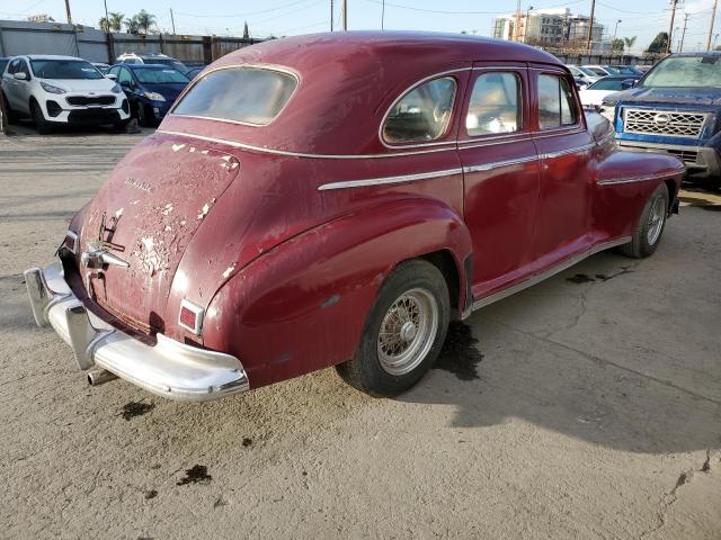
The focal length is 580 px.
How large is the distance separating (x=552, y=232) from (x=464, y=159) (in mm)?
1220

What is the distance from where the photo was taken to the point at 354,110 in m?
2.91

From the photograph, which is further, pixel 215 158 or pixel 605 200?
pixel 605 200

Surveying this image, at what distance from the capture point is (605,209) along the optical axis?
4793 mm

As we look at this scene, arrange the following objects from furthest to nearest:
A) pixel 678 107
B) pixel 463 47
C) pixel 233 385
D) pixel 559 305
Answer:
pixel 678 107, pixel 559 305, pixel 463 47, pixel 233 385

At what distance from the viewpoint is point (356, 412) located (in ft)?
10.0

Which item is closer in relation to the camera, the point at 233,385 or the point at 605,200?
the point at 233,385

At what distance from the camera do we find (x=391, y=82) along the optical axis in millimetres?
3025

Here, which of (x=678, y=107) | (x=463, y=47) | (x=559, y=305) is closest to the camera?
(x=463, y=47)

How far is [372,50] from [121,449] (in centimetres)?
238

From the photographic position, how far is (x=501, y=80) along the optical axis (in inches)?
144

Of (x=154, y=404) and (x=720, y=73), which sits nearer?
(x=154, y=404)

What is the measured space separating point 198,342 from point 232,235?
48 cm

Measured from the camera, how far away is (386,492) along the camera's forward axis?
2.50 metres

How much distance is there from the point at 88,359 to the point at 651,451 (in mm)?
2682

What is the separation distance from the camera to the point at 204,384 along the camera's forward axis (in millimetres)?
2316

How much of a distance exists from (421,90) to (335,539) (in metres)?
2.27

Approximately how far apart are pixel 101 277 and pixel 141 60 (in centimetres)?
2182

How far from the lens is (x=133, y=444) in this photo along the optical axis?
2.77m

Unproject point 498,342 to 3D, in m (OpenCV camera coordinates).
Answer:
(0.91, 0.48, 3.82)

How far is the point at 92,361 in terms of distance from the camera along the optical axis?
2.65m

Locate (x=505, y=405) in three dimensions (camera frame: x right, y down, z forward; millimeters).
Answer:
(783, 734, 3127)

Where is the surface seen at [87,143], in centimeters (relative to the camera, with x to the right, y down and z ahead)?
(-560, -260, 1185)
